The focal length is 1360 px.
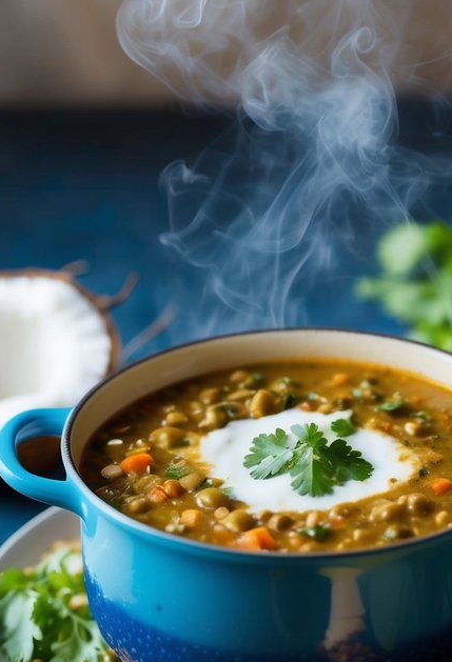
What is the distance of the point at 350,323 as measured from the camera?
3667 mm

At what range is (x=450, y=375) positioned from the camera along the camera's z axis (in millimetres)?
2457

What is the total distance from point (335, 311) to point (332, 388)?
129 cm

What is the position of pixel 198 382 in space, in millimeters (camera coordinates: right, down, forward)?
(-51, 97, 2537)

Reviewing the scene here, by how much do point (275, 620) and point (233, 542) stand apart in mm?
162

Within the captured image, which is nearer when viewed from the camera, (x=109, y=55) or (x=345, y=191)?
(x=345, y=191)

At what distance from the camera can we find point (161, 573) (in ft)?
6.50

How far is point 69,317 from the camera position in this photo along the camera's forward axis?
3247mm

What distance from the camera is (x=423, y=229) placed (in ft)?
12.5

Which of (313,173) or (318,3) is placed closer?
(313,173)

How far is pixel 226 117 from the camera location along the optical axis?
5.11 meters

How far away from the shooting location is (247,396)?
2.46 m

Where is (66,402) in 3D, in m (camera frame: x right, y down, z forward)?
(-0.35, 0.16, 2.99)

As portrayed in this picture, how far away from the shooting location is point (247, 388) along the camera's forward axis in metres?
2.49

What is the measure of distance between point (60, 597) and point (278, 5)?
10.4 feet

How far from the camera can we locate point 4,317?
3300 millimetres

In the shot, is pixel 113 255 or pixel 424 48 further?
pixel 424 48

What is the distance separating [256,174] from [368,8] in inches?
39.1

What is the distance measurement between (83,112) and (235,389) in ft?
9.62

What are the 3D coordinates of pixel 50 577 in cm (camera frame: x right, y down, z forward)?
(-31, 44, 243)

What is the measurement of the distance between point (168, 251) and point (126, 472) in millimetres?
1906
